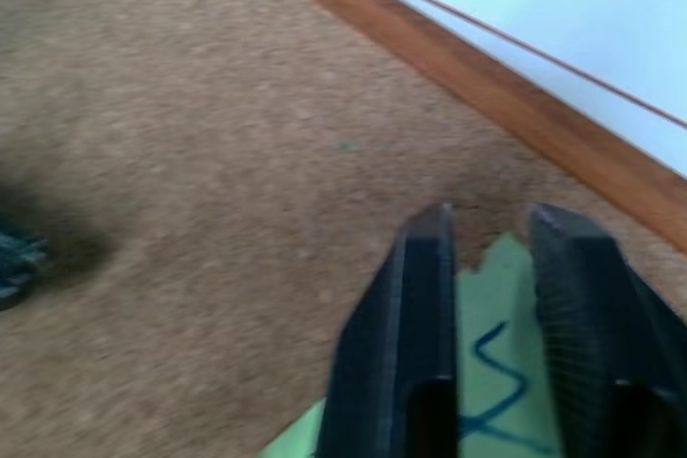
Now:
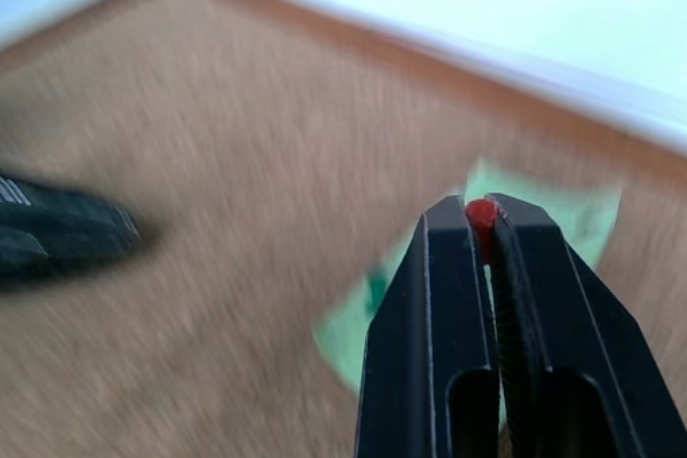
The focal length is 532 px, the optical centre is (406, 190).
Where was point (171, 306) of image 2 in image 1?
[72, 380]
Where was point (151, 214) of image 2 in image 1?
[66, 231]
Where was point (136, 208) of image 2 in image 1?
[49, 218]
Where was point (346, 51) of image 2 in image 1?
[350, 20]
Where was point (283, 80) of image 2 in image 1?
[264, 50]
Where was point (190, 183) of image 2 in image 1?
[124, 190]
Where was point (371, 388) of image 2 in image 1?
on the gripper
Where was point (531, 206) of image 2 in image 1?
on the gripper
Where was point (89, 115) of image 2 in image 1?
[10, 68]
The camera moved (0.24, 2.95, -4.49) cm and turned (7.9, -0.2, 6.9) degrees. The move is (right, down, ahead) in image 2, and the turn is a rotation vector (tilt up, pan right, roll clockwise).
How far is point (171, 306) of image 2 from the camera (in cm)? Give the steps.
In image 1: (72, 380)
Lens distortion: small
Without the rotation = (72, 380) rotated by (-7.9, 0.2, -6.9) degrees = (84, 509)
Disparity in y = 509 − 306 = 203 px
Pixels from centre = 509 − 190 = 319 px
Depth = (focal length × move down − pixels from centre × move ahead) / disparity = (532 × 2.95 − 319 × (-4.49)) / 203 = (1569.4 − (-1432.31)) / 203 = 3001.71 / 203 = 14.8 cm
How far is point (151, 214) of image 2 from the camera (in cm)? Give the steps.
In image 1: (66, 231)
Lens distortion: small
Without the rotation = (66, 231) rotated by (-7.9, 0.2, -6.9) degrees = (72, 348)
Disparity in y = 348 − 214 = 134 px
Pixels from centre = 348 − 190 = 158 px
Depth = (focal length × move down − pixels from centre × move ahead) / disparity = (532 × 2.95 − 158 × (-4.49)) / 134 = (1569.4 − (-709.42)) / 134 = 2278.82 / 134 = 17.0 cm
